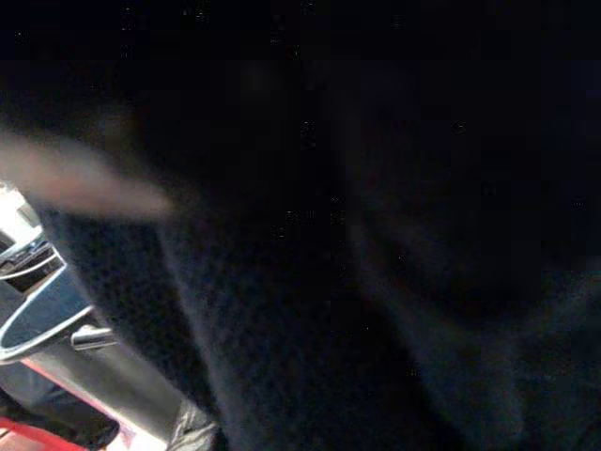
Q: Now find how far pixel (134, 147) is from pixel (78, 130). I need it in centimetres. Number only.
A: 1.4
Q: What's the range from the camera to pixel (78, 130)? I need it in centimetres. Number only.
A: 8.1
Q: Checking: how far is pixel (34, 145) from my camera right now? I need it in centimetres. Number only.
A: 8.3
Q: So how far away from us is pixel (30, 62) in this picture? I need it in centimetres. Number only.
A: 7.3
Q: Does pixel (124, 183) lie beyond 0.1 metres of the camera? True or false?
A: false
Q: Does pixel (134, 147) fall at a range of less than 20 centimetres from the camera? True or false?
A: true
